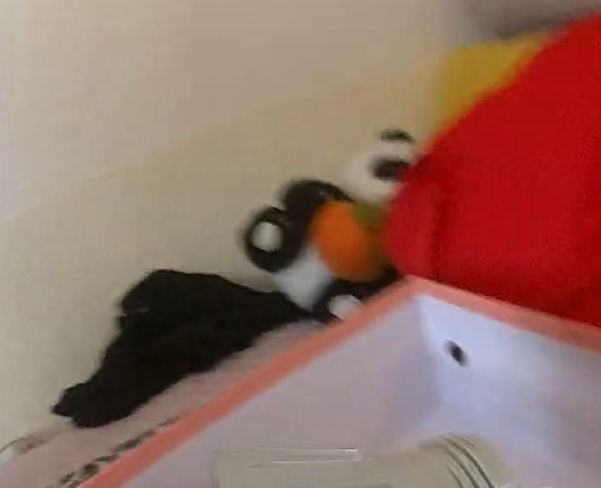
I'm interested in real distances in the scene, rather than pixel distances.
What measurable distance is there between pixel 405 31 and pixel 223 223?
0.433 meters

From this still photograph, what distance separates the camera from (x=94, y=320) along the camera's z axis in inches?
29.53

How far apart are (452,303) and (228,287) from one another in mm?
437

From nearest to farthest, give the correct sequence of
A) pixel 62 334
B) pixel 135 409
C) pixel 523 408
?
pixel 523 408 → pixel 135 409 → pixel 62 334

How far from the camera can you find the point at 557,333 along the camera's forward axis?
0.294 meters

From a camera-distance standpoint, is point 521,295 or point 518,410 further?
point 521,295

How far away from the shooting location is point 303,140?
810 millimetres

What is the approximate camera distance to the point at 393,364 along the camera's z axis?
40.5 cm

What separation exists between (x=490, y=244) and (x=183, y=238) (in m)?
0.483

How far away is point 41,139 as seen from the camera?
26.95 inches

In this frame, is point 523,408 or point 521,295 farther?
point 521,295

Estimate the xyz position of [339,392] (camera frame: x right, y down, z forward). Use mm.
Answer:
(28, 112, 379)

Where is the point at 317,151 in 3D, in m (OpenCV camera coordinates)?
(0.022, -0.147, 0.820)

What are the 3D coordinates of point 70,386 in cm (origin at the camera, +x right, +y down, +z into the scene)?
(-37.3, 19.9, 74.8)

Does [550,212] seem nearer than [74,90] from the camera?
Yes

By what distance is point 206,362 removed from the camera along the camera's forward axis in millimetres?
677

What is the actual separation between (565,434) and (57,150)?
0.720 m

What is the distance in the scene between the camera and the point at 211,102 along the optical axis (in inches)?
29.76

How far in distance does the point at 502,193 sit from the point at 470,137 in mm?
77

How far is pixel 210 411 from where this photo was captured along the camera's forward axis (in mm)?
332

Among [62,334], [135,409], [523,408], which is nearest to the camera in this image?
[523,408]

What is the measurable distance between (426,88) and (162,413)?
2.146ft

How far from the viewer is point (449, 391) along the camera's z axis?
42.3 centimetres
